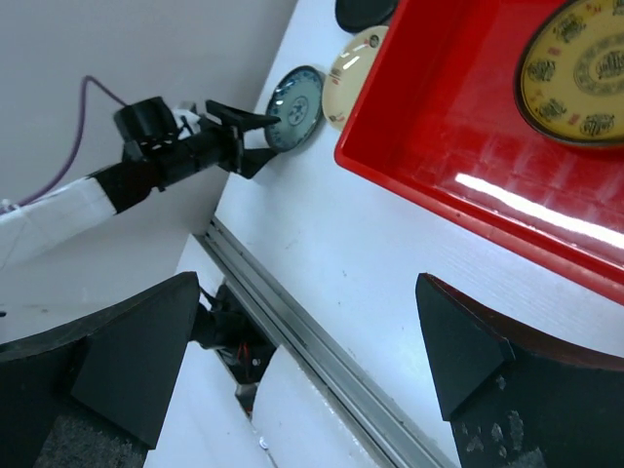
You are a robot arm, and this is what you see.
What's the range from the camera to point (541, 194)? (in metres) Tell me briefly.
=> 0.354 meters or so.
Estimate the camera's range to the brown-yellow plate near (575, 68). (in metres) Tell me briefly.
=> Somewhere near 0.331 meters.
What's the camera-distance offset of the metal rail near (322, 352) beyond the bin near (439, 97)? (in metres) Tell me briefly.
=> 0.073 meters.
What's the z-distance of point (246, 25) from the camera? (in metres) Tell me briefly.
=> Approximately 0.745 meters.
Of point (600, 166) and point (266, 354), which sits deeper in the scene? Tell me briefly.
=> The farther one is point (266, 354).
